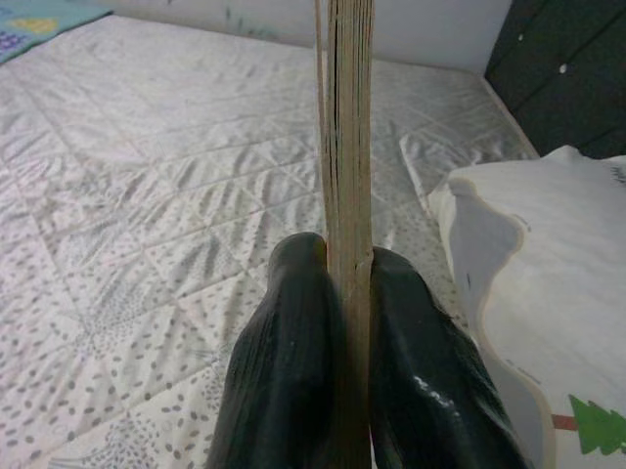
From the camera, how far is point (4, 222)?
0.535 metres

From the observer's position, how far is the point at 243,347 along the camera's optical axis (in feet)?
0.223

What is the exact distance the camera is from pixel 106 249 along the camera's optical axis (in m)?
0.521

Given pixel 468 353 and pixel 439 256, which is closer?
pixel 468 353

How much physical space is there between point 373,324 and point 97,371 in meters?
0.420

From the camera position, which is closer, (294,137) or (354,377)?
(354,377)

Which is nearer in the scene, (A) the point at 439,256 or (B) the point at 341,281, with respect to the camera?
(B) the point at 341,281

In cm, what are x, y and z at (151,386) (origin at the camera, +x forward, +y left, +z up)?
(39.7, 16.7, -15.4)

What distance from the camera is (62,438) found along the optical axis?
1.157 feet

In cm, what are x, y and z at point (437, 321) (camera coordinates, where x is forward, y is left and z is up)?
(6.8, -2.0, -1.5)

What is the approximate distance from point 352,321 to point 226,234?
51.5cm

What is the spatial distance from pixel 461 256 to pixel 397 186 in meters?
0.252

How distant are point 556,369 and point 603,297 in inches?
3.30

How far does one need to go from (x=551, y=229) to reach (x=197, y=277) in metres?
0.421

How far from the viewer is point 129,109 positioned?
811 millimetres

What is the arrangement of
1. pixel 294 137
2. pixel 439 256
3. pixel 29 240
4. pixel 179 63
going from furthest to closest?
1. pixel 179 63
2. pixel 294 137
3. pixel 439 256
4. pixel 29 240

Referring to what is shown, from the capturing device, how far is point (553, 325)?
0.365 m

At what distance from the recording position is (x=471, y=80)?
120.3 cm

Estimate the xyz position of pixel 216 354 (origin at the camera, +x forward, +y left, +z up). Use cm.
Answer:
(43.3, 11.1, -13.3)

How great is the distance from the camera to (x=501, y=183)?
1.804 feet

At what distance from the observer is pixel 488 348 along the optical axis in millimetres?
402

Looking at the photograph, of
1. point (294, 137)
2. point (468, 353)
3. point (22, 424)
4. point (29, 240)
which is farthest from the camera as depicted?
point (294, 137)

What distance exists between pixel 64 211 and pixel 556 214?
2.109 ft
